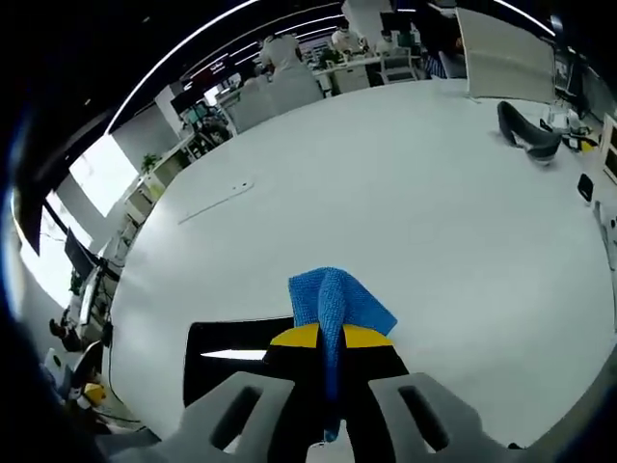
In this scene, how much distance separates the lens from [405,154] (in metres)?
0.345

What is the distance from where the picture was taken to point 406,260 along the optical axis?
22.4 centimetres

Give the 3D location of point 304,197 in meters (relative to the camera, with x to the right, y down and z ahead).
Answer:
(-0.026, -0.068, 0.355)

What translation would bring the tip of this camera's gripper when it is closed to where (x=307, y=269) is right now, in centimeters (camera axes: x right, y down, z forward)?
(-2.7, -1.1, 13.4)

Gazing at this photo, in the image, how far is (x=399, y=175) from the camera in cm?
31.5

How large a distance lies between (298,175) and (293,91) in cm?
86.1

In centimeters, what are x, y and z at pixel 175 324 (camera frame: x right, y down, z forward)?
(-25.7, 16.0, 27.2)

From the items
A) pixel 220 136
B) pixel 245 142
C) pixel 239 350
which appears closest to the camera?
pixel 239 350

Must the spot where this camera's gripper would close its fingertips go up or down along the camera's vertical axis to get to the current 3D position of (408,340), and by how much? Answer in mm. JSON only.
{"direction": "down", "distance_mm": 51}

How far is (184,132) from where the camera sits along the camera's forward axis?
3590 mm

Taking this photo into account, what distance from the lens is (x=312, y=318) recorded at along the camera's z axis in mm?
115

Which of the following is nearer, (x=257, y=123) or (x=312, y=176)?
(x=312, y=176)

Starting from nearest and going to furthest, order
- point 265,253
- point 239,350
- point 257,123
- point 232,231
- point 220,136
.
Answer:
point 239,350, point 265,253, point 232,231, point 257,123, point 220,136

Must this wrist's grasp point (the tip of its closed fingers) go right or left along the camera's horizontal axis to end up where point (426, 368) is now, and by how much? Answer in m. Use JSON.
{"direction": "right", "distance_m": 0.094}

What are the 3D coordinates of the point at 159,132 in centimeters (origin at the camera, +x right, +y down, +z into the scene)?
(-430.6, -278.3, 367.8)

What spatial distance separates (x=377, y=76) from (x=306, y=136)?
2.501 metres

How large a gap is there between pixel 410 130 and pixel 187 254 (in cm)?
57.8

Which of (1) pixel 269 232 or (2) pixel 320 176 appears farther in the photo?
(2) pixel 320 176

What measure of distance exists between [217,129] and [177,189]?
3.570m

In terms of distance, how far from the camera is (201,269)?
0.333 meters

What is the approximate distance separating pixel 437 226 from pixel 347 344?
216 millimetres

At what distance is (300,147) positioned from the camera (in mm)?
493

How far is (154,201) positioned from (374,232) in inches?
196.41

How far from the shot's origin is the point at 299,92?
0.925 metres

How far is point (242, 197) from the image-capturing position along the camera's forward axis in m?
0.433

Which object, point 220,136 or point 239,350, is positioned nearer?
point 239,350

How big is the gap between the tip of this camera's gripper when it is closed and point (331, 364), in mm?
42
